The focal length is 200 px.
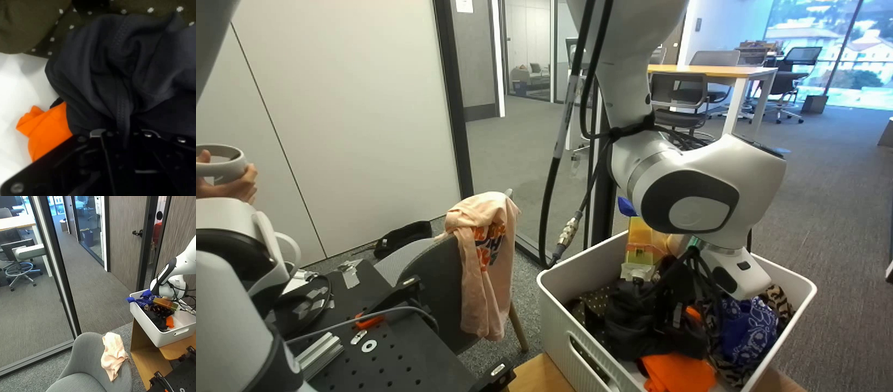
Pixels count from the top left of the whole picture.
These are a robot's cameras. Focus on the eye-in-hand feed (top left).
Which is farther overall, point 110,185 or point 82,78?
point 82,78

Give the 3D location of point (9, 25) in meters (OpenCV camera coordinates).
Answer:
(-0.065, -0.053, 0.143)

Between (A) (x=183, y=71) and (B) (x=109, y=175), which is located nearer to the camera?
(B) (x=109, y=175)

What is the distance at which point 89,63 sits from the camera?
0.140 m

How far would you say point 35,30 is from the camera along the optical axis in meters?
0.153

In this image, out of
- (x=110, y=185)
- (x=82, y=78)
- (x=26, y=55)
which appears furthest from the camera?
(x=26, y=55)

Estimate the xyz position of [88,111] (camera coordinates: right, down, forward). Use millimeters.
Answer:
(-7, 10, 146)

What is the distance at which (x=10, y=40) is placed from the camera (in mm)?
148

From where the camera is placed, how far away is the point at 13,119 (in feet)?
0.671

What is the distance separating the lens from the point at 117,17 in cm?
13.0

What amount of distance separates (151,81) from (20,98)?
138mm

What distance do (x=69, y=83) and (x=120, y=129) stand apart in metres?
0.051

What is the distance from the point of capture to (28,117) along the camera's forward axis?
0.196m

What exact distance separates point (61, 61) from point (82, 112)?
0.041 metres

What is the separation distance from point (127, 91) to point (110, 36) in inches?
1.46

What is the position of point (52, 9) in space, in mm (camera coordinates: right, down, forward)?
(-36, -70, 154)

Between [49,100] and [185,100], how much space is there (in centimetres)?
13.0

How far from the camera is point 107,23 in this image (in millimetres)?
132

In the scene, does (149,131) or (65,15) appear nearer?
(149,131)

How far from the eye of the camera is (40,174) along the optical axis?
8.9 centimetres

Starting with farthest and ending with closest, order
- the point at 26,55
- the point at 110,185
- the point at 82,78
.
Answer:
1. the point at 26,55
2. the point at 82,78
3. the point at 110,185

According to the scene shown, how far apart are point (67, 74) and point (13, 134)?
108mm

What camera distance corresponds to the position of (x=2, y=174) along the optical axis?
0.210 metres
